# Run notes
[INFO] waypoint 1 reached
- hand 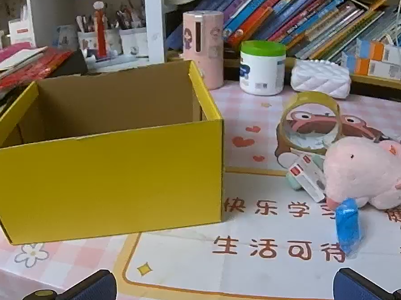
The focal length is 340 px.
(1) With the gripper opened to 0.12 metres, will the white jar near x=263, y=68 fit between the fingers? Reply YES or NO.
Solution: YES
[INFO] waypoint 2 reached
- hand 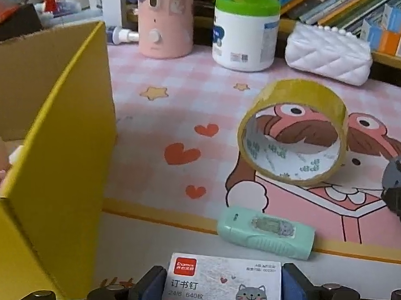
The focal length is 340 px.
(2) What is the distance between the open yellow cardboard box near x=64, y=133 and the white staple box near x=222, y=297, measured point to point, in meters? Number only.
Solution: 0.117
